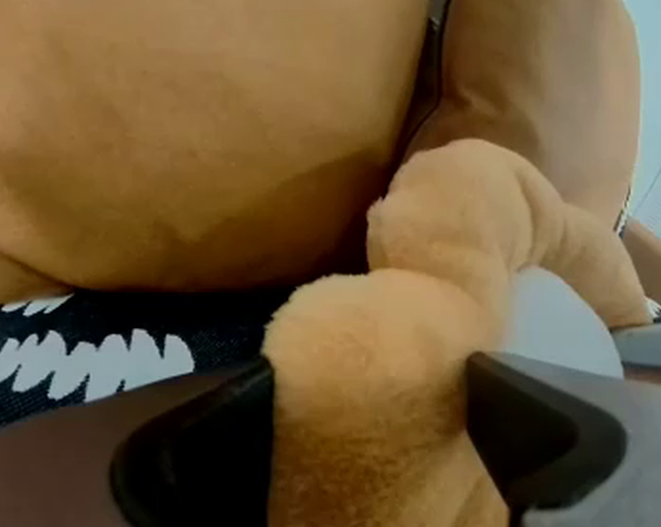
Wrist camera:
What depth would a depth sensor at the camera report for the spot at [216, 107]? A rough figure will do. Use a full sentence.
The range from the camera to the spot at [216, 107] is 12 centimeters.

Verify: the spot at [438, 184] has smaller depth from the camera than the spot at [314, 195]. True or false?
True.

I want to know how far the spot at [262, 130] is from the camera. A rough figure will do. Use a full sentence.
Looking through the camera, the spot at [262, 130] is about 13 centimeters away.

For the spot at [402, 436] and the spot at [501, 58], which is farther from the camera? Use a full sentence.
Of the spot at [402, 436] and the spot at [501, 58], the more remote from the camera is the spot at [501, 58].

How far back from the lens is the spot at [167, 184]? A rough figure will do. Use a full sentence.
The spot at [167, 184] lies at roughly 13 centimeters from the camera.

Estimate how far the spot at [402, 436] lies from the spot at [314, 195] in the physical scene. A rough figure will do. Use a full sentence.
Measured point to point, the spot at [314, 195] and the spot at [402, 436] are 13 centimeters apart.

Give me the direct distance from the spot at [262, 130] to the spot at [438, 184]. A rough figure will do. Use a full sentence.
A string stretched from the spot at [262, 130] to the spot at [438, 184] would measure 9 centimeters.

